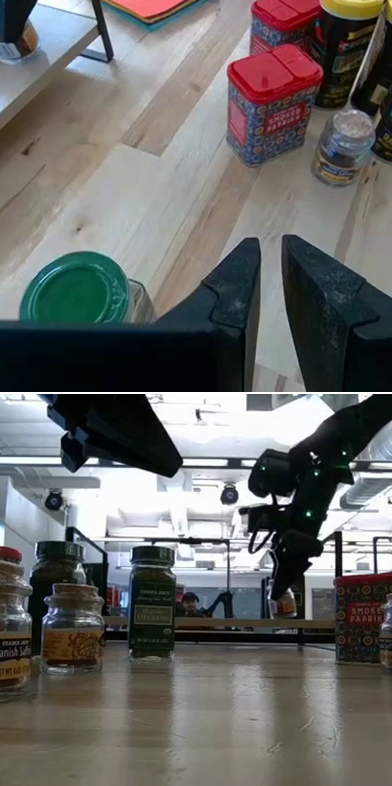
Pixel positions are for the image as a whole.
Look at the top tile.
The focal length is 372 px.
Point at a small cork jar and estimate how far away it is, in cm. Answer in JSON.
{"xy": [344, 146], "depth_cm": 28.0}
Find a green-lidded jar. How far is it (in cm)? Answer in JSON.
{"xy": [76, 295], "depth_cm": 15.2}
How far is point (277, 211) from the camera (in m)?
0.303
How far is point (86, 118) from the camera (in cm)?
35.8
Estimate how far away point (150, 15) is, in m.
0.434
